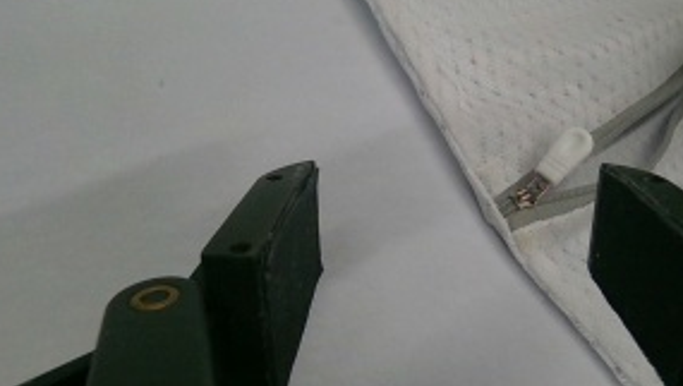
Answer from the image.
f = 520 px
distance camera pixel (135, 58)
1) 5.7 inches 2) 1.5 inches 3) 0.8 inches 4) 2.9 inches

1)

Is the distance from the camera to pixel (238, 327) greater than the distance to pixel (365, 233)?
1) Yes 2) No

2)

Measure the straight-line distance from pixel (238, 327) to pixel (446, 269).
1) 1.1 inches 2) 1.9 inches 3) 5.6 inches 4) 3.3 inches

4)

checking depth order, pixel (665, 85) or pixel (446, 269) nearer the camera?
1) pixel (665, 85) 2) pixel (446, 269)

2)

